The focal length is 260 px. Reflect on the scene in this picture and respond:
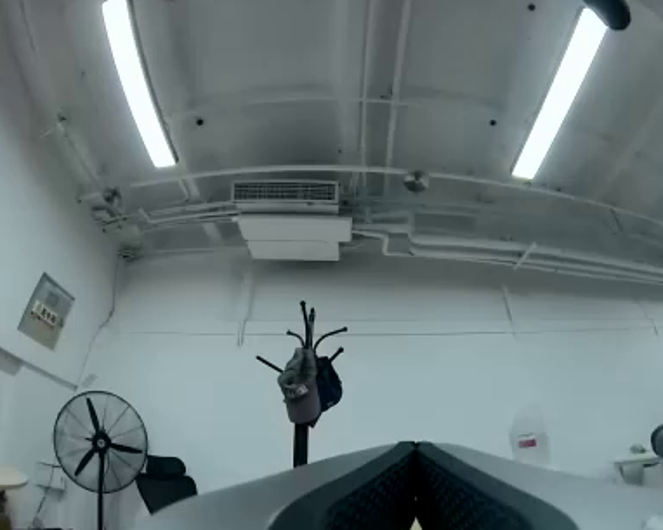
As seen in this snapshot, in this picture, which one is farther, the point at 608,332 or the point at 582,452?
the point at 608,332

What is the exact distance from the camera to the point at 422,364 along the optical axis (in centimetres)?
195.6

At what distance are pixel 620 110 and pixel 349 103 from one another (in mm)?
2595

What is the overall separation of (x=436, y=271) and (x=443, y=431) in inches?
62.06

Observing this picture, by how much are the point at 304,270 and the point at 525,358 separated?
2324mm

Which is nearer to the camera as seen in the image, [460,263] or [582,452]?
[582,452]

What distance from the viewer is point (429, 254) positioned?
7.146 ft

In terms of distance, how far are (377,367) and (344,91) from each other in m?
2.159

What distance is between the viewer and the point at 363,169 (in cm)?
189.9

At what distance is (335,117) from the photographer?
6.866 feet

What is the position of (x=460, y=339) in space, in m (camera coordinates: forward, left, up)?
(2.043, -1.127, -0.646)

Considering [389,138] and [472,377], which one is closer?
[472,377]

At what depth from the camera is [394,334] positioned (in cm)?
216.5

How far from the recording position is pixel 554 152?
6.606 feet

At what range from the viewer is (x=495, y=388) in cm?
171.1

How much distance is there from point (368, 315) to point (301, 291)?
699 millimetres

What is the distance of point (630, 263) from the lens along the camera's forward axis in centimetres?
172.6

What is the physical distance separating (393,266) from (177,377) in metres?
2.268

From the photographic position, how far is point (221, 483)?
1564mm

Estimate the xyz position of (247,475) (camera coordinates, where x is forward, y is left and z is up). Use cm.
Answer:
(159.1, 72.3, -147.6)

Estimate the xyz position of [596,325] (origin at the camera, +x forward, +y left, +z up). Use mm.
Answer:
(1877, -2878, -553)
